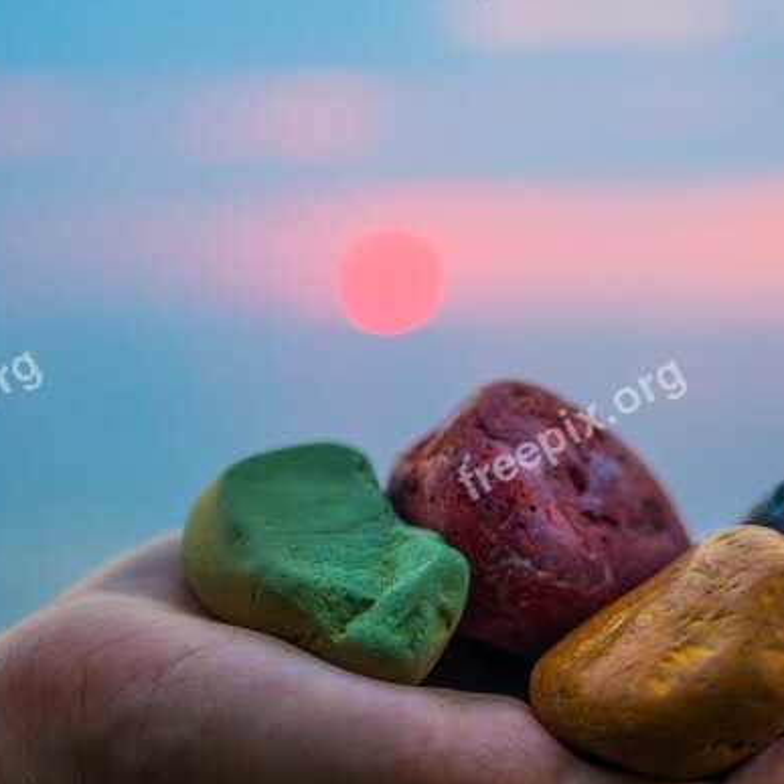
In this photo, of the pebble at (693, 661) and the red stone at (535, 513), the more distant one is the red stone.
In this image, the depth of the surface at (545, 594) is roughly 35.7 centimetres.
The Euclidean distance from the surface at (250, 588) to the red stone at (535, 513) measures 4.7 centimetres.
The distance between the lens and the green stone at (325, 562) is 35.1 centimetres.
